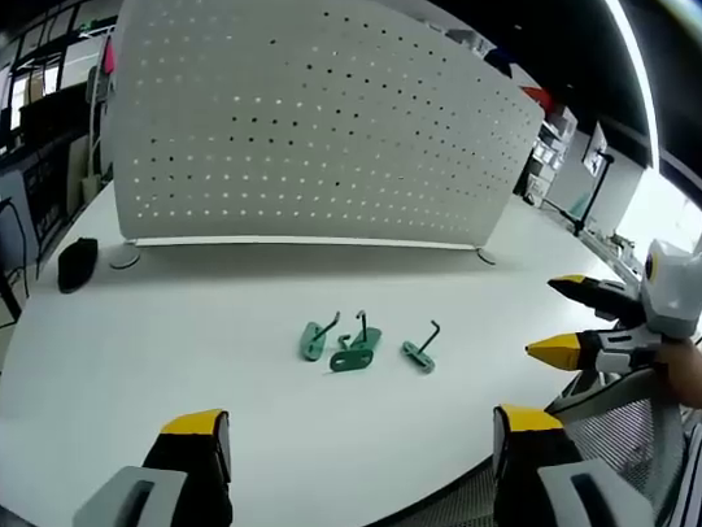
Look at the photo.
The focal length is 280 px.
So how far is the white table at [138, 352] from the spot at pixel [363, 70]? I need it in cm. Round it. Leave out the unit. 41
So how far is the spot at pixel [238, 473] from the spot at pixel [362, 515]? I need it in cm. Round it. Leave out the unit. 10
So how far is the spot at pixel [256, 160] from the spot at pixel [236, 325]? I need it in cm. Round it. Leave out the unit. 21
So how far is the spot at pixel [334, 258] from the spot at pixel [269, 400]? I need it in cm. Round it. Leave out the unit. 24
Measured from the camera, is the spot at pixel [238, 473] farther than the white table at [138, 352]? No.
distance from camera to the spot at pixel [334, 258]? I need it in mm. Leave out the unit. 413
